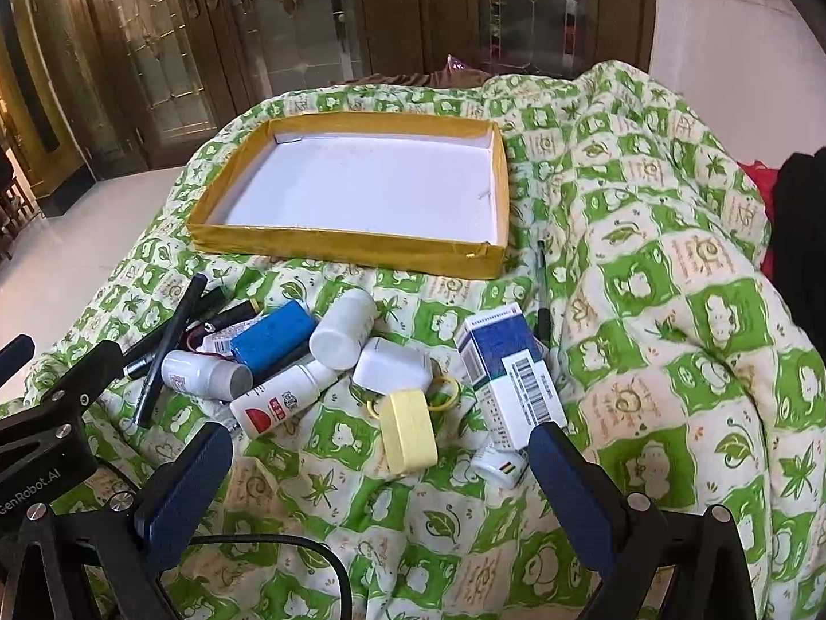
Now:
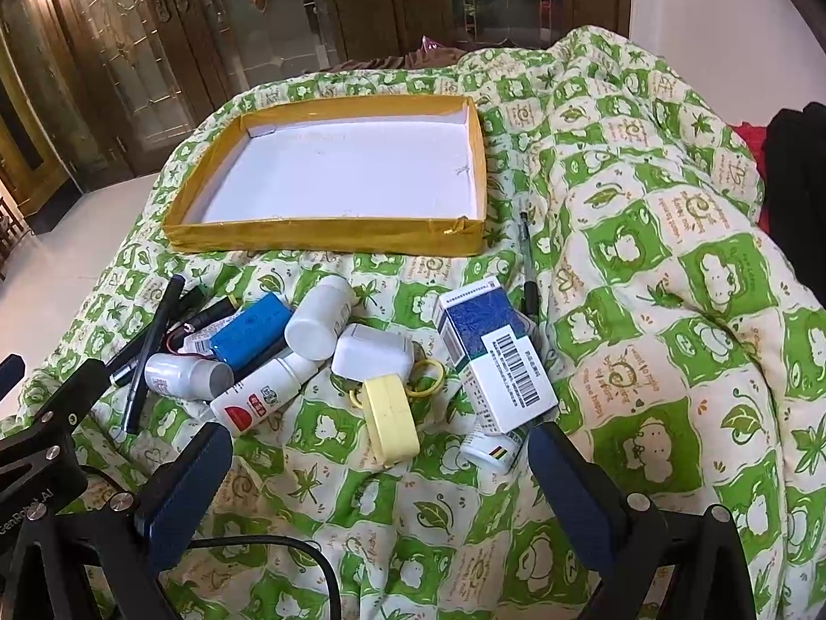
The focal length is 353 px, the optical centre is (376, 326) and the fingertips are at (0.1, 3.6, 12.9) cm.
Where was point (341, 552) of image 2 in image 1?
[352, 555]
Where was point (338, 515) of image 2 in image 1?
[351, 520]
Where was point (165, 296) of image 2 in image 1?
[187, 294]
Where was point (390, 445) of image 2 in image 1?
[411, 455]
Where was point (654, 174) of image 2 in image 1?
[669, 216]
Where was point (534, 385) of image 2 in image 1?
[547, 406]
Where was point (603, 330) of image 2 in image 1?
[613, 359]
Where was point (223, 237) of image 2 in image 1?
[246, 241]
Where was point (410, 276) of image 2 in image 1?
[431, 295]
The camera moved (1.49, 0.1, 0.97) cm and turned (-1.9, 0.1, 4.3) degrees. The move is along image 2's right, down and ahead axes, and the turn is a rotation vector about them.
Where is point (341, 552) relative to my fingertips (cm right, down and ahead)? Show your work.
Match in image 1: (352, 555)
Lens distortion: too large to triangulate
Depth ≈ 16.0 cm
Right of the camera ≈ -1.9 cm
Down from the camera ≈ 12.1 cm
Offset = (right, down, depth) − fingertips = (-1.9, 12.1, 16.0) − (0.1, 3.6, 12.9) = (-2.0, 8.5, 3.1) cm
If I closed now, would that point be between the fingertips? no
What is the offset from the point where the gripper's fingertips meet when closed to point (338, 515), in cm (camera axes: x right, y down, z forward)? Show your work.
Match in image 1: (351, 520)
Lens distortion: too large to triangulate
Depth ≈ 17.6 cm
Right of the camera ≈ -2.1 cm
Down from the camera ≈ 10.6 cm
Offset = (right, down, depth) − fingertips = (-2.1, 10.6, 17.6) − (0.1, 3.6, 12.9) = (-2.2, 7.0, 4.7) cm
If I closed now, would that point be between the fingertips? no
